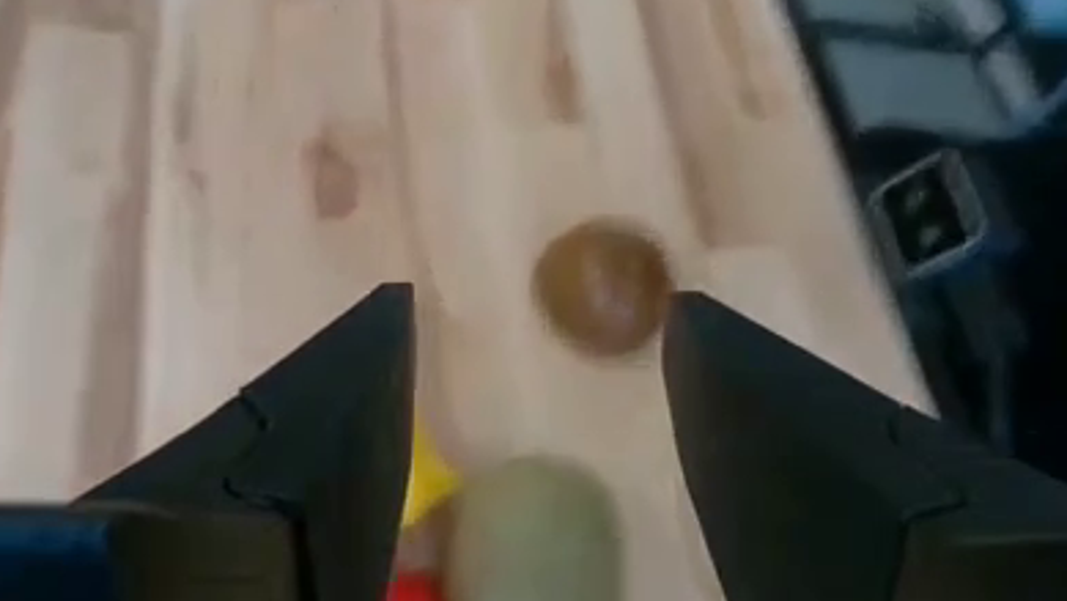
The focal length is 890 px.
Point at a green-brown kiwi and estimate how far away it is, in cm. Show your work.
Position in the image: (533, 555)
Edges: (448, 566), (621, 566)
Span in the image = 621 - 448 = 173 px
Physical span ≈ 4.8 cm
Depth = focal length * physical span / span in the image = 890 * 4.8 / 173 = 24.7 cm
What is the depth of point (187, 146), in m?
0.315
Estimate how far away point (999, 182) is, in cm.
37.5
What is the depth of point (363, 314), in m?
0.098
